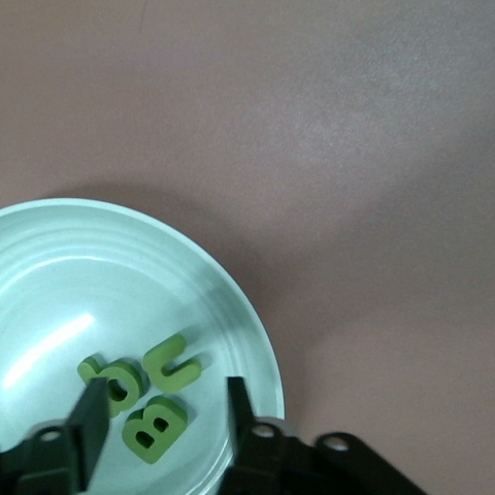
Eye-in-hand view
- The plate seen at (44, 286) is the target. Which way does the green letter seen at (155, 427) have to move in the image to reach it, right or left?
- left
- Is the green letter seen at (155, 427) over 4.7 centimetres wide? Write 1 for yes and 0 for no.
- 0
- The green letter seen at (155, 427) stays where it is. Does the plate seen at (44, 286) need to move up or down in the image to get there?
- down
